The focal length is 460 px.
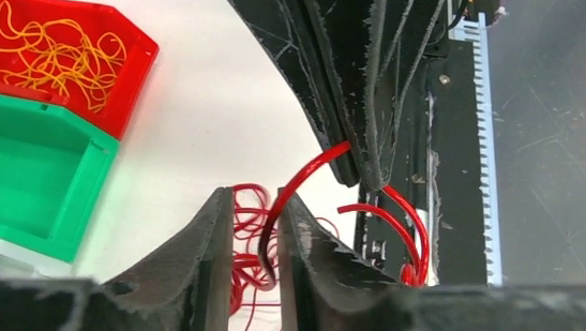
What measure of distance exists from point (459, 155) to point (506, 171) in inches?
1.91

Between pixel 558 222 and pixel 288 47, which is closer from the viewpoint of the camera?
pixel 288 47

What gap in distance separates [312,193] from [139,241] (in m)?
0.170

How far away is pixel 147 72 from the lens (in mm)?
472

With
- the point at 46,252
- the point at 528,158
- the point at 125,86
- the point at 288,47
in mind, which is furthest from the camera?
the point at 528,158

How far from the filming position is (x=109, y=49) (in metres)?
0.474

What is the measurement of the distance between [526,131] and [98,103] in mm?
456

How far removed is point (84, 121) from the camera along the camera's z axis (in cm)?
40.6

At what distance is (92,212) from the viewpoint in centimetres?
40.9

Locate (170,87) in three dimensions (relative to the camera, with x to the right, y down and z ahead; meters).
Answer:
(-0.135, -0.086, 0.498)

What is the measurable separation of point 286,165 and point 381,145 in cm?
33.9

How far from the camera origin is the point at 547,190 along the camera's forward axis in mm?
479

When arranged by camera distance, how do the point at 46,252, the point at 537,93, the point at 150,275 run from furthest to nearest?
1. the point at 537,93
2. the point at 46,252
3. the point at 150,275

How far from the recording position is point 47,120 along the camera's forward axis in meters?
0.401

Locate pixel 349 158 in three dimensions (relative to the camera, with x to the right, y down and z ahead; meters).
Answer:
(0.016, -0.002, 0.134)

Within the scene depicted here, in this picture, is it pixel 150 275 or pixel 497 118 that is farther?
pixel 497 118

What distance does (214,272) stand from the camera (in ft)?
0.282

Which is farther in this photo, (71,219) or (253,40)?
(253,40)

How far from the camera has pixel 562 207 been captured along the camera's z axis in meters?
0.472

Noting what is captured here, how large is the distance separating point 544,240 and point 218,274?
1.471 feet

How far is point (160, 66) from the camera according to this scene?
1.663ft

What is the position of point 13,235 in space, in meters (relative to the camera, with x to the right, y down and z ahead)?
(-0.219, 0.055, 0.349)

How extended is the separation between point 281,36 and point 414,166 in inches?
15.53
